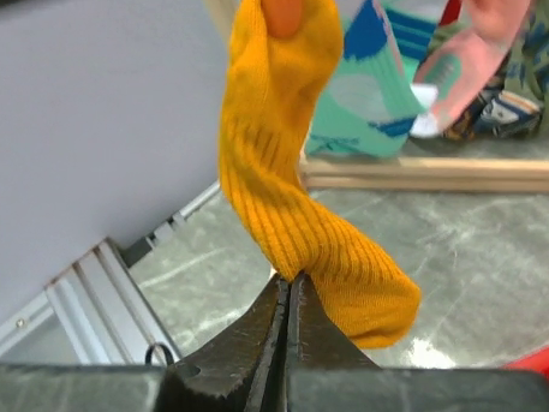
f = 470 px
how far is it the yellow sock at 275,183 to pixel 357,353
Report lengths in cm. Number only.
6.8
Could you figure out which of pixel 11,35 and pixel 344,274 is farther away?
pixel 11,35
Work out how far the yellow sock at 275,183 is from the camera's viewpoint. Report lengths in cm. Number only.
14.1
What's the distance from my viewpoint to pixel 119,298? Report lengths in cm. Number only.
53.9
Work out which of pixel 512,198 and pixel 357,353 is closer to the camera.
pixel 357,353
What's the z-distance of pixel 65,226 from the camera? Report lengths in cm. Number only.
54.2
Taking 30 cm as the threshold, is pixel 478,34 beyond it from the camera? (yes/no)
Yes.
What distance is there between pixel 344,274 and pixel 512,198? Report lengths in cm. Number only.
38.2
